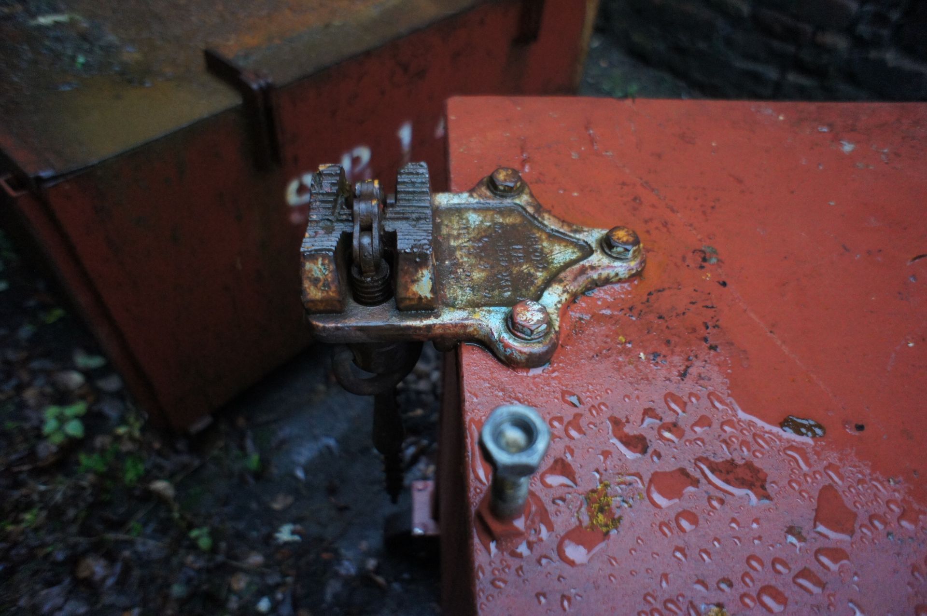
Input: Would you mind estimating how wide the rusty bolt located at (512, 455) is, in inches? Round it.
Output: 1
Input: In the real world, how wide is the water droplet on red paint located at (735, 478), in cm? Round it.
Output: 2
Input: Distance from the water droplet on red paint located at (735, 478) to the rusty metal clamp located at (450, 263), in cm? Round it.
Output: 18
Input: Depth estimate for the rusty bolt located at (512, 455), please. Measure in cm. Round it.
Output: 27
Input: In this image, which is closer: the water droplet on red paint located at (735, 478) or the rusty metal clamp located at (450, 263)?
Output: water droplet on red paint
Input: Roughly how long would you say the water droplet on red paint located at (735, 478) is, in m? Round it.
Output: 0.04
